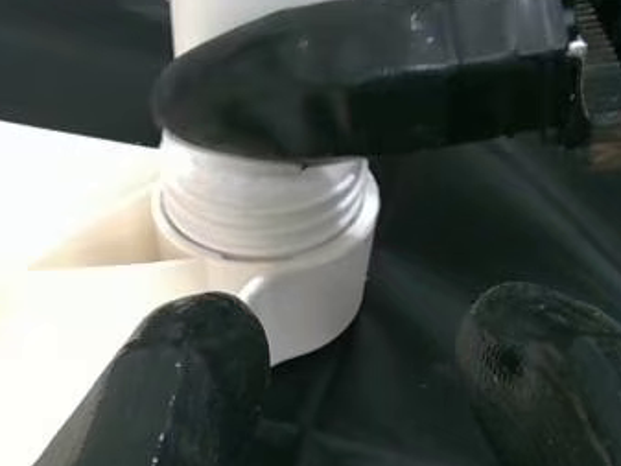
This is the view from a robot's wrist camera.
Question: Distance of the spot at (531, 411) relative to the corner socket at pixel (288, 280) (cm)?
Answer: About 12.1 centimetres

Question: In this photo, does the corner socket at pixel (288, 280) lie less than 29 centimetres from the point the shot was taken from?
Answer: Yes

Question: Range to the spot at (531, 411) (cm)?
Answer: About 8.1 centimetres

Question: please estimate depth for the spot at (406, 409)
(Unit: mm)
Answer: About 219 millimetres

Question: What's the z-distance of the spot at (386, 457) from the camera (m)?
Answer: About 0.208 metres

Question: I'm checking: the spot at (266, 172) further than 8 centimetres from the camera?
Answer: Yes

